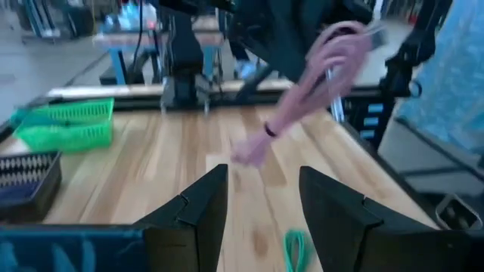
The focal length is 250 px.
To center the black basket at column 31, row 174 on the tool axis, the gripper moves 34.8 centimeters to the left and 12.9 centimeters down.
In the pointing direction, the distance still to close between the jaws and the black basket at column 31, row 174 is 24.4 centimeters.
